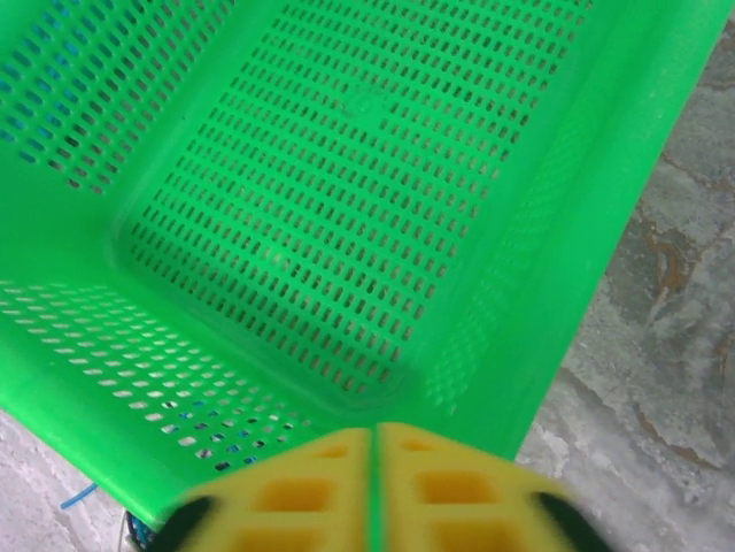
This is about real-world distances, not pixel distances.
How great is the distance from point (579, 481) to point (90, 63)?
0.302m

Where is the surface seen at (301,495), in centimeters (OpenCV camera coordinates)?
(-1.1, 3.5, 7.2)

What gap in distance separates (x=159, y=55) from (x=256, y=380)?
0.606ft

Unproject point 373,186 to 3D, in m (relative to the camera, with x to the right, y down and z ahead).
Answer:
(0.003, -0.048, 0.241)

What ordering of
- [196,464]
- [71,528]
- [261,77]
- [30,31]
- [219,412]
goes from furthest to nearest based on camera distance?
[261,77], [71,528], [30,31], [219,412], [196,464]

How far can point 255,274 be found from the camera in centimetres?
24.0

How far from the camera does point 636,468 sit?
192 mm

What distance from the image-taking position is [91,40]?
0.704 feet

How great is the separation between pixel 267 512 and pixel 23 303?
0.165 m

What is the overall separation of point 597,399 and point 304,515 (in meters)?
0.183

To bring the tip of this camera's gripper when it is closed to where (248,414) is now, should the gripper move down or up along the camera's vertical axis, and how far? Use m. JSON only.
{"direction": "down", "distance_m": 0.020}

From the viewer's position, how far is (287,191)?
0.806ft

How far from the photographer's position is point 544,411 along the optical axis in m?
0.204

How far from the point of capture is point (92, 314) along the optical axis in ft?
0.637

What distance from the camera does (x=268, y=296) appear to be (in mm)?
233

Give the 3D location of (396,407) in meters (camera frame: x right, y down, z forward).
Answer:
(0.013, 0.061, 0.208)

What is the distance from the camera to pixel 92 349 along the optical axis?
16.6 cm

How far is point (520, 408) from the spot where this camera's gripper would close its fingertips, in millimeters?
43

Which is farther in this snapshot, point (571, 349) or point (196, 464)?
point (571, 349)

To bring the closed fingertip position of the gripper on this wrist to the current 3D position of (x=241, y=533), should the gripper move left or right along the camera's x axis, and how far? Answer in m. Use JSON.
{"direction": "left", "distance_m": 0.017}

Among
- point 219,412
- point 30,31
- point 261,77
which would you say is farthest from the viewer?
point 261,77

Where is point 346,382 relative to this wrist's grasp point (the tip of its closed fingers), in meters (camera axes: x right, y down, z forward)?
(-0.012, 0.016, 0.124)

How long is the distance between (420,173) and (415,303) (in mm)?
69

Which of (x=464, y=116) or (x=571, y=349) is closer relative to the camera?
(x=571, y=349)

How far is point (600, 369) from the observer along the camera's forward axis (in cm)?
20.5

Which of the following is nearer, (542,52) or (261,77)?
(542,52)

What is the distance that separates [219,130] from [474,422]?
0.223 m
